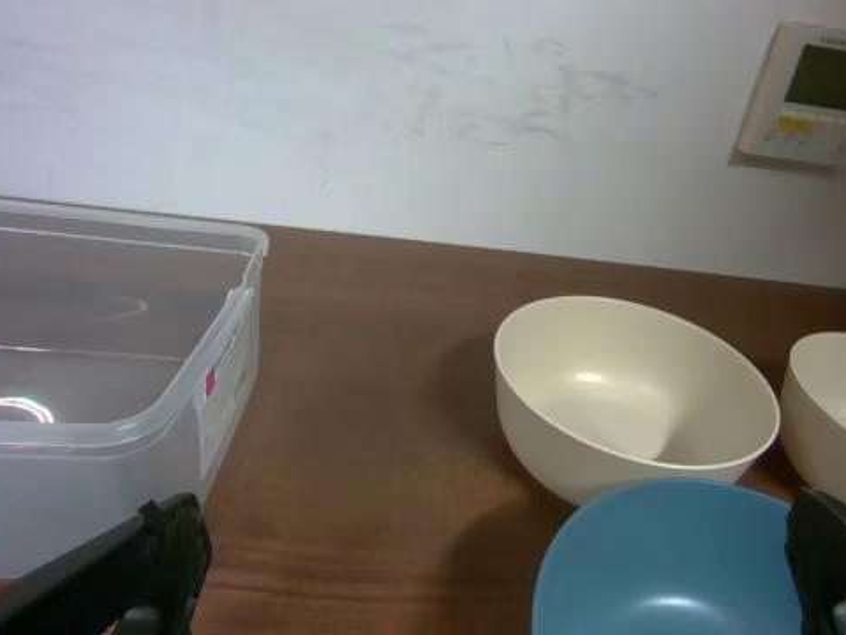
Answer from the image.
If this photo were placed immediately to the right of another photo, would the bowl seen at (635, 403) be closer to the join than to this photo's outer edge?
Answer: no
If the camera turned away from the bowl seen at (635, 403) by mistake, from which edge of the view would the bowl seen at (635, 403) leave, left or right?
Answer: right
